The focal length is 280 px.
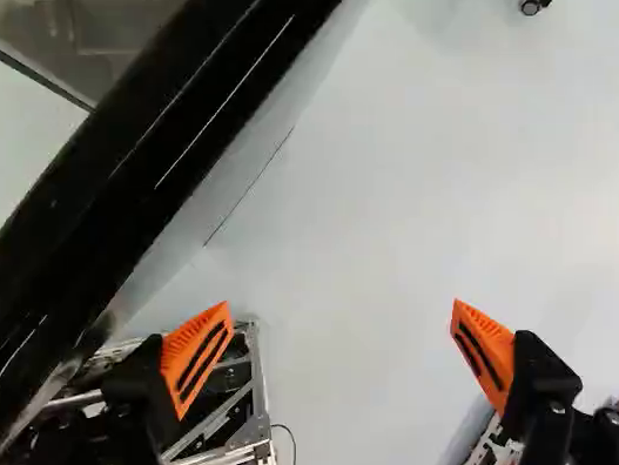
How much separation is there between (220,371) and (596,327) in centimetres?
190.5

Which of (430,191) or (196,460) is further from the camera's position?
(430,191)

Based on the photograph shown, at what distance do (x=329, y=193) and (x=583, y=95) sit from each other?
4.254 ft

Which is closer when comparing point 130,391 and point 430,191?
point 130,391

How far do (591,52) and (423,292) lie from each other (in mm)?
1354

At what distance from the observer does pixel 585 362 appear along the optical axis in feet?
4.371

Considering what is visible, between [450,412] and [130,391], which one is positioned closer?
[130,391]

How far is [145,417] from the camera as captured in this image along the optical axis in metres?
0.109

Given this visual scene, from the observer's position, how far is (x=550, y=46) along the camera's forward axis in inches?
43.10

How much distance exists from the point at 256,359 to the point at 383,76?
3.125ft

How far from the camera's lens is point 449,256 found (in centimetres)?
107.4

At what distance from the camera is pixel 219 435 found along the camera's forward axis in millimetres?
440

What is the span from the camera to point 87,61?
540mm

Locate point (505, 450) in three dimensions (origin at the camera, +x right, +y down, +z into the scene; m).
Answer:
(0.814, 0.910, 1.029)

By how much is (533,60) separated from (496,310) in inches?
42.08

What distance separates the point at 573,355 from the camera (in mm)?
1302

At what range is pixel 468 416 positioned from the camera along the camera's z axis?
1.176 meters

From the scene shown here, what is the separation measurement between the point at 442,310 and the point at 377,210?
0.509 m

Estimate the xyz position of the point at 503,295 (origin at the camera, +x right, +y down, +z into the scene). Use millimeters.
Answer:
(867, 281, 1156)

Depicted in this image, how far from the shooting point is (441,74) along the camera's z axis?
100.2cm

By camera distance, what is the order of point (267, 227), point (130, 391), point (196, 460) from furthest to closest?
point (267, 227) > point (196, 460) > point (130, 391)

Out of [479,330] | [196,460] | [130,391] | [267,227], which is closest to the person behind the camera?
[130,391]

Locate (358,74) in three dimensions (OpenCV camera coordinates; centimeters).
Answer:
(16.5, -52.1, 93.9)
